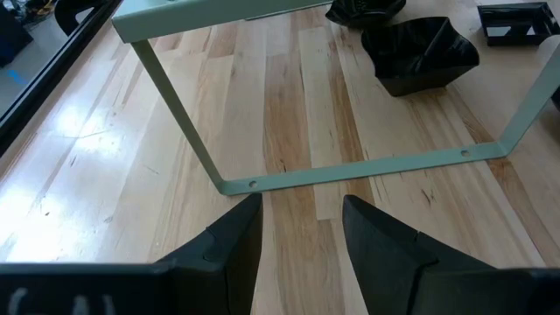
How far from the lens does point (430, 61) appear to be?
282 millimetres

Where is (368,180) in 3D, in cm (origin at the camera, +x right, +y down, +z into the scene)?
(7.0, 1.7, 22.8)

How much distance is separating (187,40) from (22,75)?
3.203 meters

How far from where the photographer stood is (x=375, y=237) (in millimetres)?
78

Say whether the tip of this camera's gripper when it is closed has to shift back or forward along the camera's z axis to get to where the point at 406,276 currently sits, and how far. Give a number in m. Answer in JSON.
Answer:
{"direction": "back", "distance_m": 0.046}

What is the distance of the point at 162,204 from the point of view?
0.253 meters

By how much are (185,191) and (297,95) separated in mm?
151

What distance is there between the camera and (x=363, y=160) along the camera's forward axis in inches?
9.48

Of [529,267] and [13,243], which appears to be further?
[13,243]

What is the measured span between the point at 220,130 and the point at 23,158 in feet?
0.802

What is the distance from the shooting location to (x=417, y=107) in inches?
10.45

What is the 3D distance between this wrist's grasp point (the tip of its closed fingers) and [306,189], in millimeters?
126

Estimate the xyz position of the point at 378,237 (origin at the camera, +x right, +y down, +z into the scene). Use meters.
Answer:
(0.026, 0.021, 0.076)

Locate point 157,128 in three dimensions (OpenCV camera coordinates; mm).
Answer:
(-141, -36, 319)

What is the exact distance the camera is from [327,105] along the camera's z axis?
0.289m

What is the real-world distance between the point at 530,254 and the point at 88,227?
33.8 cm

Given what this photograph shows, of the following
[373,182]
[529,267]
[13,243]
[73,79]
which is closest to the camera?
[529,267]

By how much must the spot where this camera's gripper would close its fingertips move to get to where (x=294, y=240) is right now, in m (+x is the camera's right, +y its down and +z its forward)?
(-0.001, 0.040, 0.101)

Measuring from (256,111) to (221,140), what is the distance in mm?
49

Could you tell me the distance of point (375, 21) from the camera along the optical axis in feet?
1.153

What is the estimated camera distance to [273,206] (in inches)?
9.08

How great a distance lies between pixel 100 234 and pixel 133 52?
316 millimetres

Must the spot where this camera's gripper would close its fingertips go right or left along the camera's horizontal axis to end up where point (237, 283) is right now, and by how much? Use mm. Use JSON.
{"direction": "left", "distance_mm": 21}

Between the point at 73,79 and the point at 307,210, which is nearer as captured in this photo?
the point at 307,210

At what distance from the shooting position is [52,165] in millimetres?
313

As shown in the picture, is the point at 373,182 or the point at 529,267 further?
the point at 373,182

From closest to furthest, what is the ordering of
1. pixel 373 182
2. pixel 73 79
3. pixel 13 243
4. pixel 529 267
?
pixel 529 267
pixel 373 182
pixel 13 243
pixel 73 79
